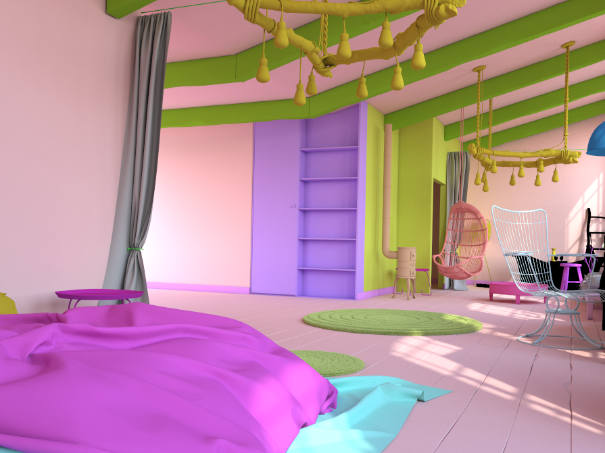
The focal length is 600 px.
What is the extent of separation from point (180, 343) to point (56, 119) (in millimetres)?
2680

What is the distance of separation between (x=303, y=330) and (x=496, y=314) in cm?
303

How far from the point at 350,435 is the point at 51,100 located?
334 centimetres

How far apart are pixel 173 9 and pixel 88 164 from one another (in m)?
1.79

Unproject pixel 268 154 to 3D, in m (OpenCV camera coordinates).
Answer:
(-0.56, -1.15, 9.73)

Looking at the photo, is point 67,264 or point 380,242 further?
point 380,242

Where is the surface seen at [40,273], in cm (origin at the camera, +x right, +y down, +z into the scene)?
(-188, 34, 434)

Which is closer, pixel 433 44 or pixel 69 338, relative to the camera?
pixel 69 338

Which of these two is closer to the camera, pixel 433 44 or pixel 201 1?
pixel 201 1

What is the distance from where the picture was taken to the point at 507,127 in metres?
13.2

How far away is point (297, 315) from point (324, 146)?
3.55m

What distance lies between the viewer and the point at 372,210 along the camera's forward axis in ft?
31.8

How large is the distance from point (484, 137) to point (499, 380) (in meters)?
10.6

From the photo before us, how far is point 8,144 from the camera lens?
4.09m

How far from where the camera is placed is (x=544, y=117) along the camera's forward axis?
511 inches

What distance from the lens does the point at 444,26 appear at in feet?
23.7

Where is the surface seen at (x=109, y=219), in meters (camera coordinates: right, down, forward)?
(-1.59, -0.05, 4.98)

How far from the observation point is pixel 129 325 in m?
2.98

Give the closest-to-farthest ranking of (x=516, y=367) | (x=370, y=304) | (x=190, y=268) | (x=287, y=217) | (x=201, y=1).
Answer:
(x=516, y=367) < (x=201, y=1) < (x=370, y=304) < (x=287, y=217) < (x=190, y=268)

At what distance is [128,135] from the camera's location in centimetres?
512

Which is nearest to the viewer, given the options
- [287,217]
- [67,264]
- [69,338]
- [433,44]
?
[69,338]

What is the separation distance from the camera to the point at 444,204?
1207 centimetres

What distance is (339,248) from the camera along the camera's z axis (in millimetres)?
9437
